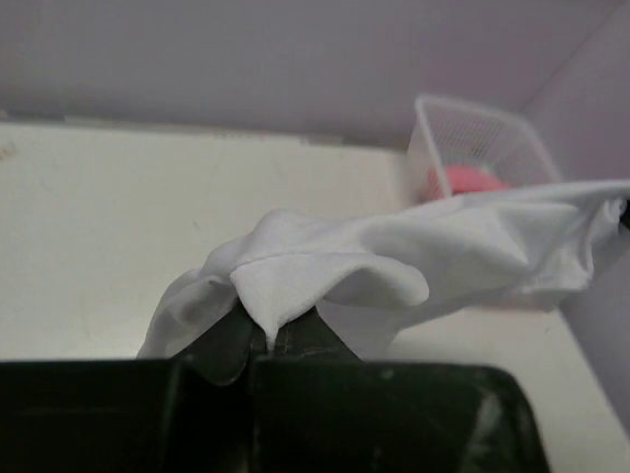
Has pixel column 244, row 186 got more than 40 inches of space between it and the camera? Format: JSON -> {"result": false}
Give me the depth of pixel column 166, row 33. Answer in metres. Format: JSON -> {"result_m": 0.563}
